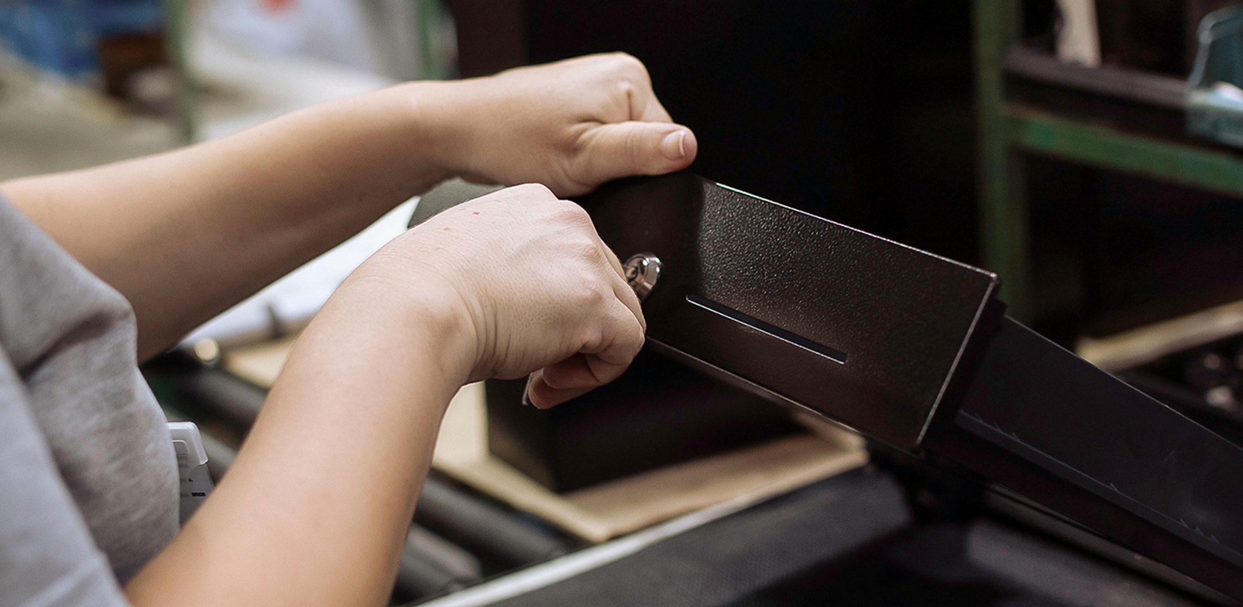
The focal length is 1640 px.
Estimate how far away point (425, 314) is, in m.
0.582
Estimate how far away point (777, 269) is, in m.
0.644
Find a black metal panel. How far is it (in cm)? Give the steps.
Position in the image: (798, 300)
Opposite edges: (582, 203), (951, 367)
Apparent size = sqrt((951 - 582)**2 + (367 - 203)**2) = 404 px
Physical size ~ 15.5 cm
Distance = focal length * physical size / apparent size = 1640 * 15.5 / 404 = 62.9 cm
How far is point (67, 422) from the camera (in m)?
0.537
